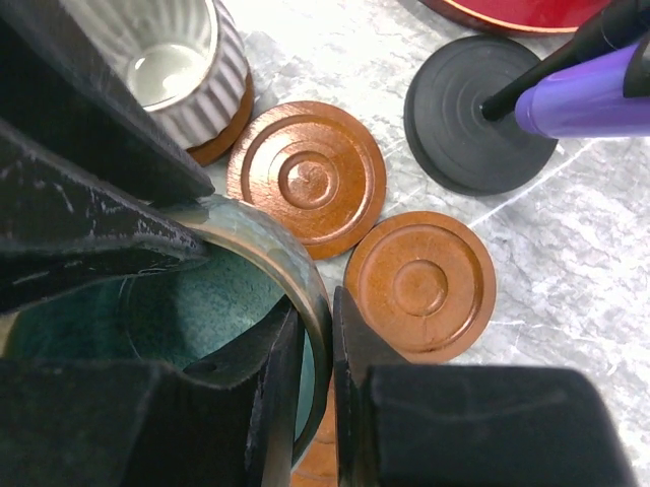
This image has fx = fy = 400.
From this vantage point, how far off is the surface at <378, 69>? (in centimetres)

28.8cm

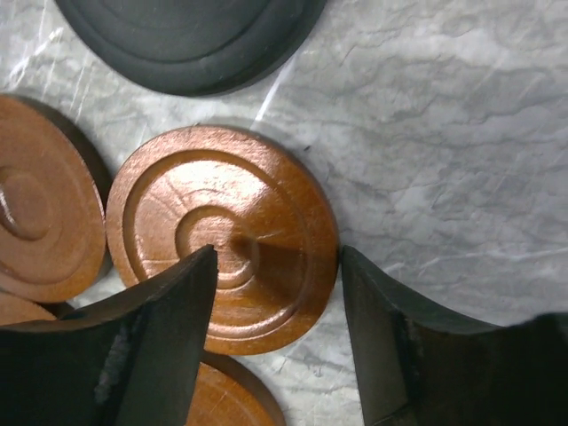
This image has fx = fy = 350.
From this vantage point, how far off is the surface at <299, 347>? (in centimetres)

17.3cm

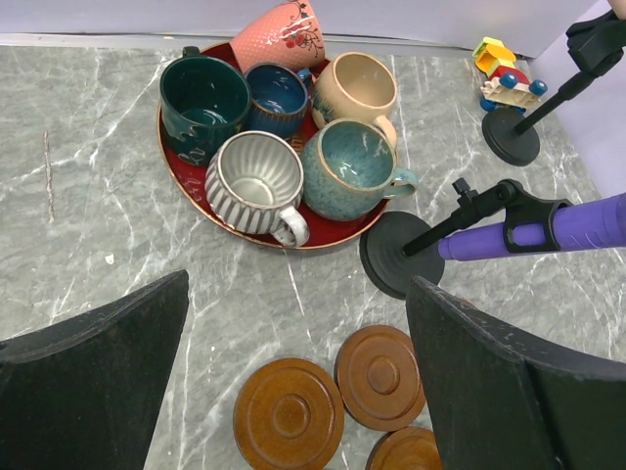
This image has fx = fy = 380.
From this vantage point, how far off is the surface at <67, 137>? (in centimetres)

40.7cm

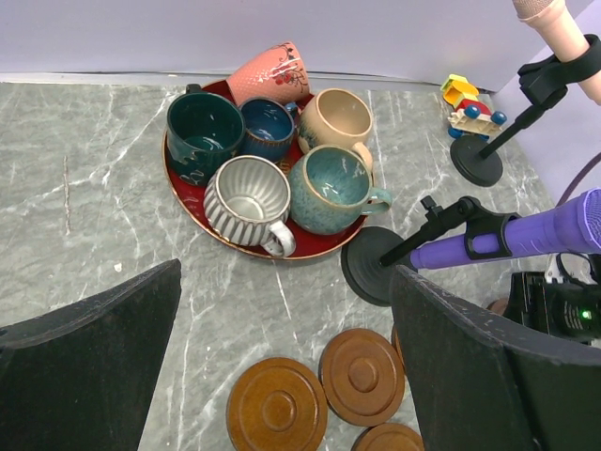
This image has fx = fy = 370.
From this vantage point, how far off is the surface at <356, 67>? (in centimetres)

69.1cm

